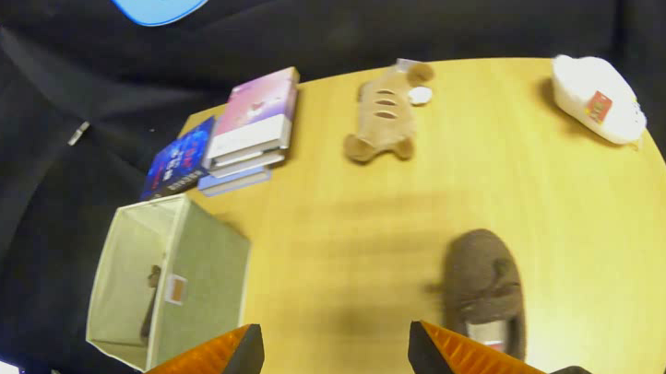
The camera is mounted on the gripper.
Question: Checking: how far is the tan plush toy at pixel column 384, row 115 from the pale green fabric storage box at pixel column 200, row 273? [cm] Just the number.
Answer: 39.1

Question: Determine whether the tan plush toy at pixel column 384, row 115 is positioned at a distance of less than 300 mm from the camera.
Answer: No.

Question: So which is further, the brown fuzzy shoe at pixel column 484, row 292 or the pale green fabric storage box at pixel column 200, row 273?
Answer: pale green fabric storage box

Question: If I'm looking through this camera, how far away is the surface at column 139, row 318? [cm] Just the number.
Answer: 42.6

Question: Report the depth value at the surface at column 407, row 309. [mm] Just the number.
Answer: 351

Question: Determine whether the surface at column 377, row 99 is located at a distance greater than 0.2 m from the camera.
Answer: Yes.

